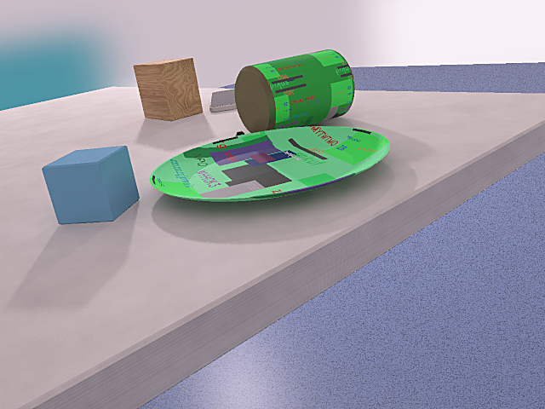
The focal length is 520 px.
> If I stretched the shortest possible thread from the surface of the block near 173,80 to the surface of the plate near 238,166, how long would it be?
242 millimeters.
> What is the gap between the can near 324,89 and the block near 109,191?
161 millimeters.
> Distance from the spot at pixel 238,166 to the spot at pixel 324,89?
146 millimeters.
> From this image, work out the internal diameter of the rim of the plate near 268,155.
186 millimeters.
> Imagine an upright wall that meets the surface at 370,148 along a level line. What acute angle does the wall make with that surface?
69 deg.
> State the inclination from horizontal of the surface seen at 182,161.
24 deg.
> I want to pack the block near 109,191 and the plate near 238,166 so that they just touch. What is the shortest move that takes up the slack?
11 millimeters.
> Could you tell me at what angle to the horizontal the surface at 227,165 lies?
0 deg.
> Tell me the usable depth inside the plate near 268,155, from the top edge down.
11 millimeters.
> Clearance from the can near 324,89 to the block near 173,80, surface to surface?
181 millimeters.
